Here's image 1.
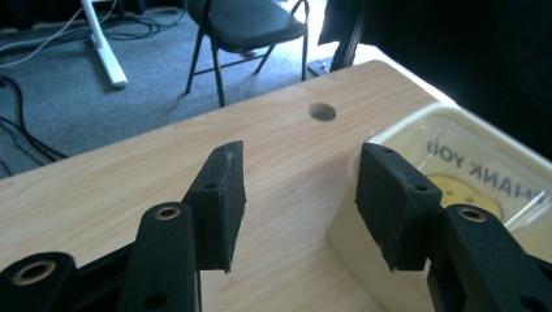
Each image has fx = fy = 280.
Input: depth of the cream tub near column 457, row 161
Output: 31.5 centimetres
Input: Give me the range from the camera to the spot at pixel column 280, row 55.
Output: 170.9 centimetres
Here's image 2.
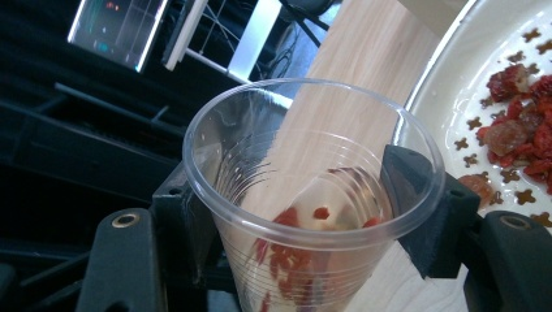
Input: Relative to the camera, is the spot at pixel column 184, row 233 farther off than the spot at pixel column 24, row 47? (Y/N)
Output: N
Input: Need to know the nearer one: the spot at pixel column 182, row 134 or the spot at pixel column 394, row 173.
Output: The spot at pixel column 394, row 173
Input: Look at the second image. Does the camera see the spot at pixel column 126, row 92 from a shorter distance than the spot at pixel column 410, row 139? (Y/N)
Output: N
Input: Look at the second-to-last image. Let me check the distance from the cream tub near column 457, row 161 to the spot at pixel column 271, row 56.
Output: 151.8 centimetres
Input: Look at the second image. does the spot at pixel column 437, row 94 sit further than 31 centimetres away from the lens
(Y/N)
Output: N
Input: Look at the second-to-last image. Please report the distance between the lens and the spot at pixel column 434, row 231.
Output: 7.4 centimetres
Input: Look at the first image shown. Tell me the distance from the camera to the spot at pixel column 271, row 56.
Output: 168.8 centimetres
